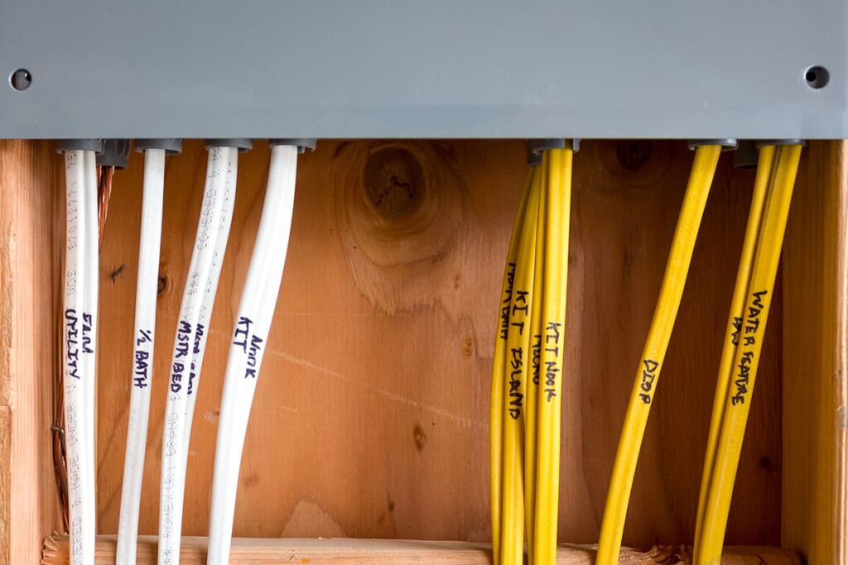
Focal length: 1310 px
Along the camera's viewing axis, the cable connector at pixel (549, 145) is 64 centimetres out.
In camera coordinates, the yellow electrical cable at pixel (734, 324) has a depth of 66 centimetres.
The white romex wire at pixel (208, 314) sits 66 centimetres from the camera.
